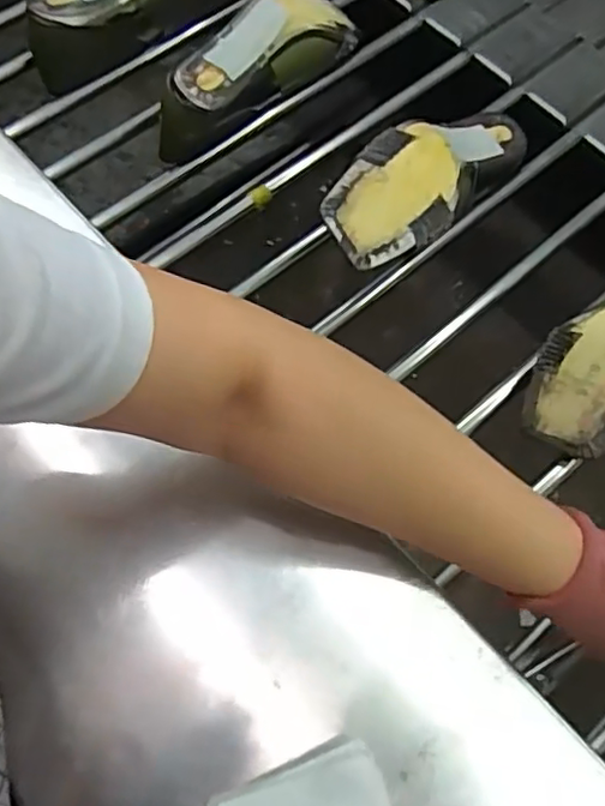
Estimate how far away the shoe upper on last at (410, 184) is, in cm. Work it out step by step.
Endpoints: (347, 259), (509, 118)
True size ≈ 16.6 cm
Size in pixels = sqrt((509 - 347)^2 + (259 - 118)^2) = 215 px
Focal length ≈ 730 px
Distance from the camera = focal length * true size / size in pixels = 730 * 16.6 / 215 = 56.4 cm
